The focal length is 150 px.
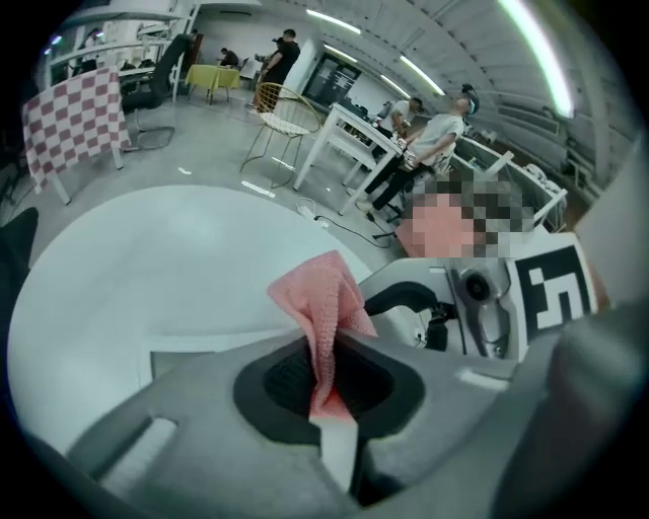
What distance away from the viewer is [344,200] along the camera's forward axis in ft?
5.470

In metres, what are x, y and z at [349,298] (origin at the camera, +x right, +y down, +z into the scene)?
(0.017, 0.029, 0.100)

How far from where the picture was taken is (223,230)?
148 millimetres

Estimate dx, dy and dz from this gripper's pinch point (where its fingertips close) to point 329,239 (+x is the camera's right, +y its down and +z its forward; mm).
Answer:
(0, -77, 113)

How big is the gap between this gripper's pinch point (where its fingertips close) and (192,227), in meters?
0.167

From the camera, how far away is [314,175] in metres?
1.636

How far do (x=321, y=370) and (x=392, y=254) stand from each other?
1.674m

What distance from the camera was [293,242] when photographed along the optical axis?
0.188 meters

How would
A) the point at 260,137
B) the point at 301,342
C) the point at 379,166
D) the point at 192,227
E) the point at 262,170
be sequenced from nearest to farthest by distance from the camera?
the point at 301,342, the point at 192,227, the point at 379,166, the point at 262,170, the point at 260,137

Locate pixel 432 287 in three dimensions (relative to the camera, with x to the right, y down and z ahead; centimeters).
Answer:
(8.4, 2.4, 10.3)

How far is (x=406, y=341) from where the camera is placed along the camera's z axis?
0.185 metres

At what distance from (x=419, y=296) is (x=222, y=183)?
134.9 cm

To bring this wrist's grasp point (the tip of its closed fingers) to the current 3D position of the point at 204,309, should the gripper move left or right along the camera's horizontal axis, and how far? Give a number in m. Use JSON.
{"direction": "left", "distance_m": 0.106}

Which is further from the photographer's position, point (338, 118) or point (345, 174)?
point (345, 174)

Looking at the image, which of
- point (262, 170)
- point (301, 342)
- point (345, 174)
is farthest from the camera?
point (345, 174)

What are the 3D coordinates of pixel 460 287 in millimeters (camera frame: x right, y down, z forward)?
(101, 23, 90)

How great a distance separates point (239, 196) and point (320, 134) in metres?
1.130

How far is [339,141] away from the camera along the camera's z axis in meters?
0.989

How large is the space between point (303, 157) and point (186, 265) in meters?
2.021

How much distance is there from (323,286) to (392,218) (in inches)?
84.41

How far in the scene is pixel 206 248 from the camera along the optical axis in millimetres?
129

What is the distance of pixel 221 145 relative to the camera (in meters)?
1.187

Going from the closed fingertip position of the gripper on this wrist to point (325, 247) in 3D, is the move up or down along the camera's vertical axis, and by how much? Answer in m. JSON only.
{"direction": "up", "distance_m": 0.065}

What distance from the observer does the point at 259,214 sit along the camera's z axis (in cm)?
18.4

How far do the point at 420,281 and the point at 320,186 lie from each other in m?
1.680

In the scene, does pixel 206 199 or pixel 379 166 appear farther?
pixel 379 166

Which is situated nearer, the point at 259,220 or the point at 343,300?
the point at 343,300
